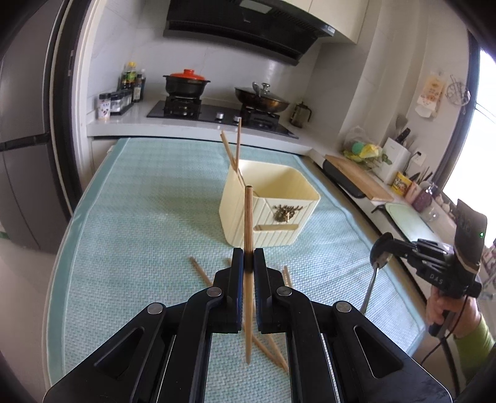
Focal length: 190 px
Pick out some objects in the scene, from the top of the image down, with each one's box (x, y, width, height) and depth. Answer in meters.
seasoning bottle: [126, 62, 10, 26]; 0.730 m
seasoning bottle: [132, 73, 10, 29]; 0.826 m
black pot: [163, 75, 47, 23]; 0.748 m
black pot: [235, 82, 54, 31]; 0.844 m
seasoning bottle: [110, 91, 11, 22]; 0.609 m
seasoning bottle: [98, 93, 13, 27]; 0.538 m
gas stove: [147, 96, 152, 43]; 0.806 m
metal kettle: [290, 101, 22, 27]; 1.229 m
wooden cutting board: [326, 155, 68, 47]; 0.632 m
yellow container: [219, 160, 101, 88]; 0.308 m
yellow container: [391, 171, 21, 25]; 0.811 m

